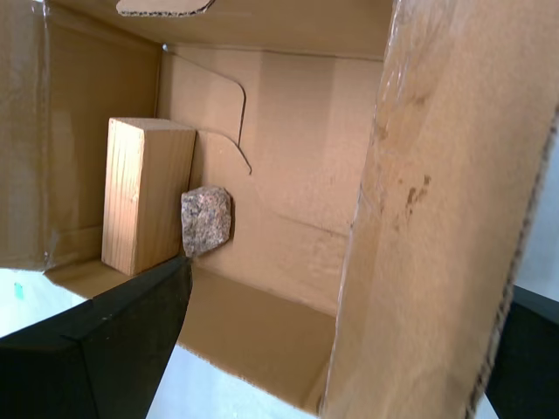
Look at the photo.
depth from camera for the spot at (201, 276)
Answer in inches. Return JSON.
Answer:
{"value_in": 12.0}
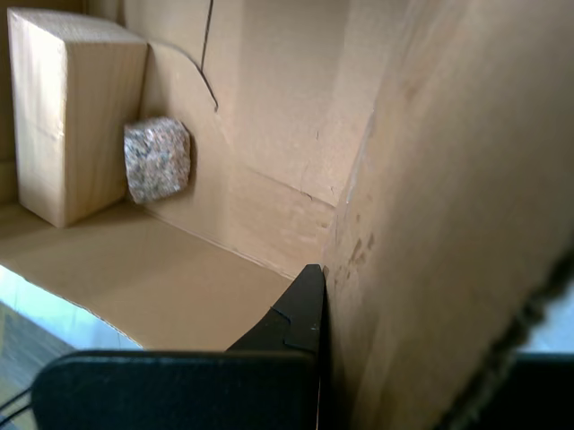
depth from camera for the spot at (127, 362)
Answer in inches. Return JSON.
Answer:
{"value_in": 1.4}
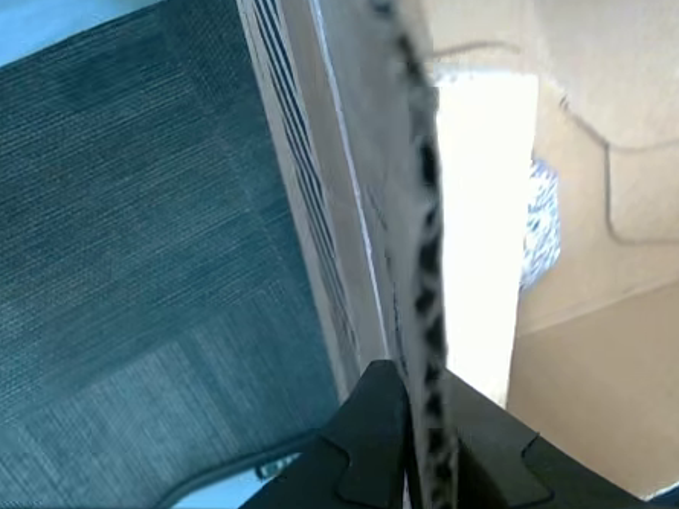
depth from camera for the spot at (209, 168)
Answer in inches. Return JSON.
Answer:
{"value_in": 33.5}
